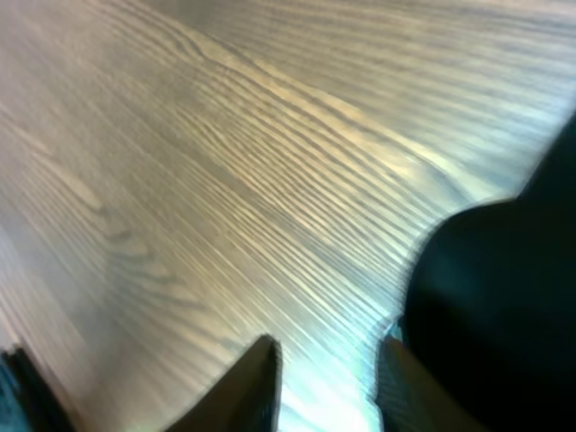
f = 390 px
Counting only the direction the gripper points, the dark fabric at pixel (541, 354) is ahead of the jaw tips by 53 millimetres.
In the left-right direction, the dark fabric is displaced from the claw by 91 millimetres to the right.
